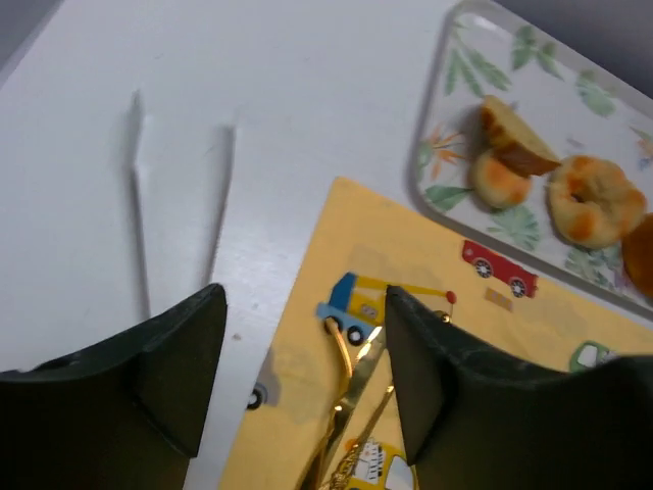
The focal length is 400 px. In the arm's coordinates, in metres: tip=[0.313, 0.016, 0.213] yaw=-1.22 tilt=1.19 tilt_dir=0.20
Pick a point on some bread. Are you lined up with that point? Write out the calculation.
Bread: pixel (515, 143)
Spot straight below the gripper: (229, 330)
Offset right in the picture ≈ 0.252 m
Offset up in the picture ≈ 0.182 m
Picture right, in the arm's axes = (cos(yaw), sin(yaw)) = (cos(-1.22), sin(-1.22)) = (0.344, -0.939)
Picture up, in the arm's axes = (-sin(yaw), cos(yaw)) = (0.939, 0.344)
Move = offset right · picture right + offset up · picture up = 0.252 · (0.344, -0.939) + 0.182 · (0.939, 0.344) = (0.258, -0.174) m
Goal = tip + move = (0.313, 0.016) + (0.258, -0.174) = (0.571, -0.158) m
Distance to move = √(0.258² + (-0.174)²) = 0.311 m
Lined up (within 0.02 m)? 0.311 ≥ 0.02, so no
